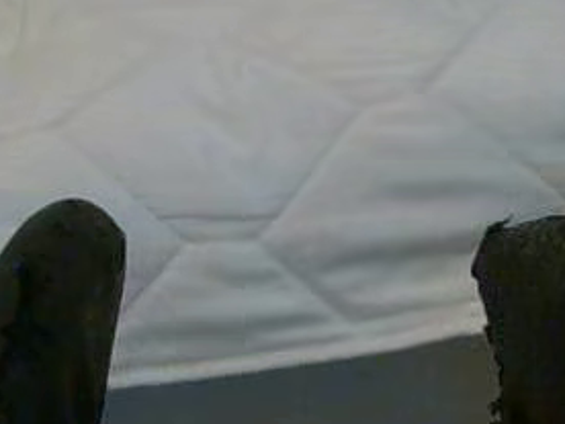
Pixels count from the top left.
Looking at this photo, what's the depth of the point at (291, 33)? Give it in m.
0.448 meters.
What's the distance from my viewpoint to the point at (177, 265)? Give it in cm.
39.2 centimeters.
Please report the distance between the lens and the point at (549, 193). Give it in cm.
40.6 centimeters.
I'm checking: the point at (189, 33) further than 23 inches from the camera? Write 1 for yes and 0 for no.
0
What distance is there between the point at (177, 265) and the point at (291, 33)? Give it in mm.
145 millimeters.
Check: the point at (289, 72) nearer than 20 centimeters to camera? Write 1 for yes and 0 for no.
0
